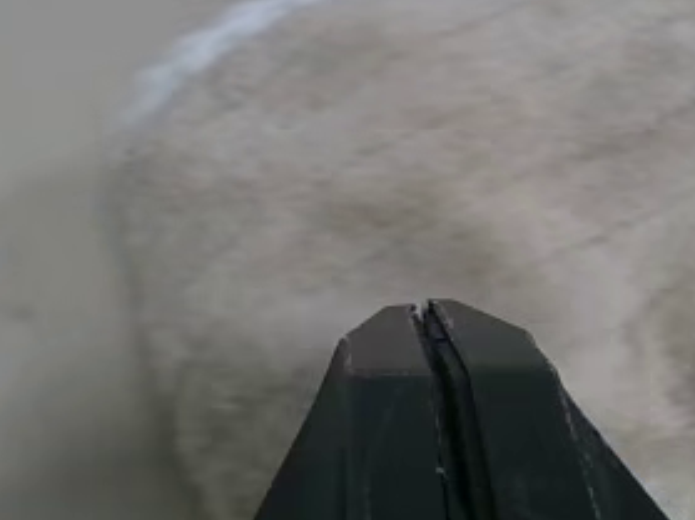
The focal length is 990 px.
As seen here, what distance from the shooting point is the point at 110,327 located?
0.167 m

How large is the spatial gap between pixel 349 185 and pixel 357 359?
0.052m

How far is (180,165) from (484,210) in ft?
0.145

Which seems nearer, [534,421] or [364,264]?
[534,421]

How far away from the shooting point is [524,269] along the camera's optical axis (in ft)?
0.401

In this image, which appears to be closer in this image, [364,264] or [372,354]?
[372,354]

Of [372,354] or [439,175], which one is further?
[439,175]

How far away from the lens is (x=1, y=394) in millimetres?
160

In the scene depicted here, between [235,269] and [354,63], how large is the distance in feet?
0.115

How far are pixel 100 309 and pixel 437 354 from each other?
0.104m

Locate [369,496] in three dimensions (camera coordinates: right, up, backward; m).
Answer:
(0.001, -0.016, -0.066)

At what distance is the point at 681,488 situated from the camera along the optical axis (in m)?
0.106

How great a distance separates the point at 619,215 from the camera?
0.130 m

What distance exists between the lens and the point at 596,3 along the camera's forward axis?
0.151 metres

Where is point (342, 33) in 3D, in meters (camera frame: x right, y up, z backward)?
(-0.001, 0.033, -0.143)

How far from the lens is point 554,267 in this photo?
12.3 centimetres

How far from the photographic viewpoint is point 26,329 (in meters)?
0.171

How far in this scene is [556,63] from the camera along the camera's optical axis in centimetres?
14.3

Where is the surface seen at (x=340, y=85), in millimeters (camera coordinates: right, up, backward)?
(-1, 24, -138)

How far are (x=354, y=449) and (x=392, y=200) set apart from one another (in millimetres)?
61
